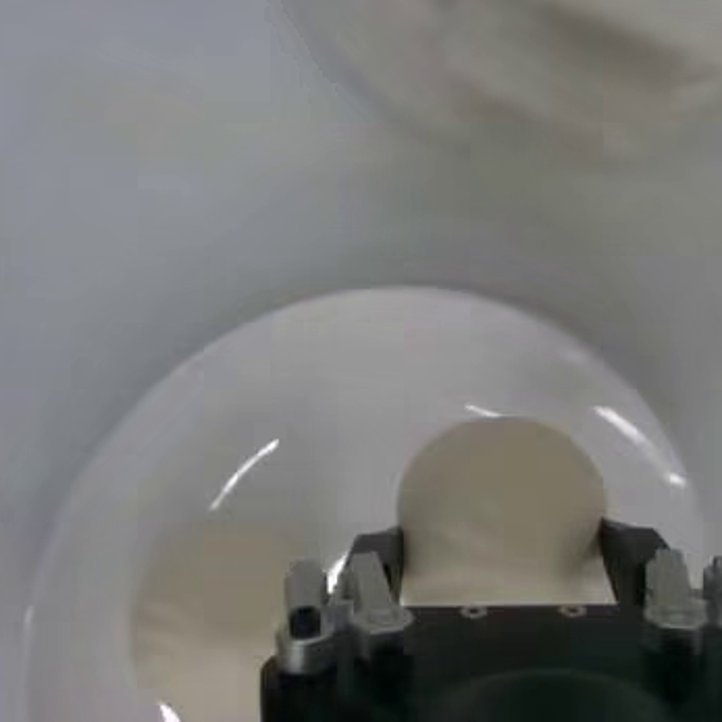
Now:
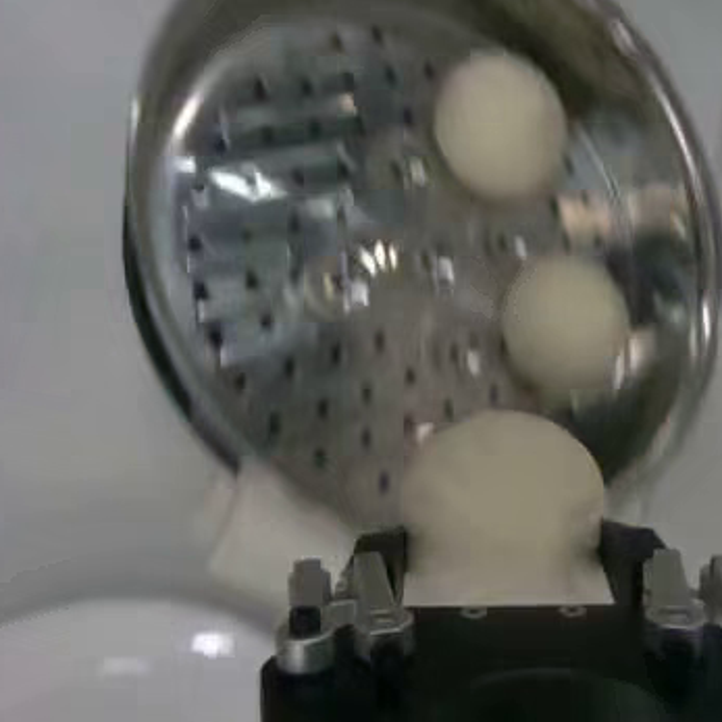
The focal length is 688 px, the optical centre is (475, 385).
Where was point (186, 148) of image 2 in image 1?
out of view
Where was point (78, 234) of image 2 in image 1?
out of view
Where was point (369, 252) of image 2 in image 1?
out of view
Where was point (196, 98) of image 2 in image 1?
out of view
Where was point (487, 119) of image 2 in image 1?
out of view
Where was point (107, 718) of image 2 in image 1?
[375, 457]
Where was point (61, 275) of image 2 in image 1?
out of view
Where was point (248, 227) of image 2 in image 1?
out of view
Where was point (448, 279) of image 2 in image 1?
out of view
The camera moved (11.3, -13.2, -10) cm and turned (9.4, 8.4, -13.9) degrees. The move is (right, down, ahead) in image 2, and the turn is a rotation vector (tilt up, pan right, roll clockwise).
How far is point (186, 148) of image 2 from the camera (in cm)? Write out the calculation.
Match in image 1: out of view, so can't triangulate
Depth by eye ≈ 32.0 cm
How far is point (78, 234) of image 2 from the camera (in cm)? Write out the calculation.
Match in image 1: out of view, so can't triangulate
Depth by eye ≈ 43.3 cm
